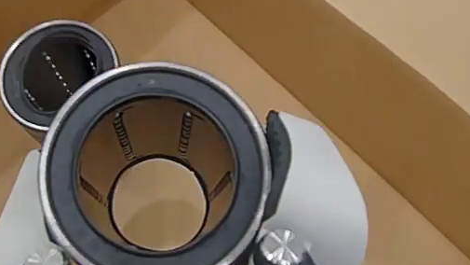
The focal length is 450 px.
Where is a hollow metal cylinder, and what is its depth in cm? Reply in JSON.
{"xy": [51, 59], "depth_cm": 19.7}
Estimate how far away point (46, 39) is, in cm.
19.1
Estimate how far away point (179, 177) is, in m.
0.240
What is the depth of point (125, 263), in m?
0.096
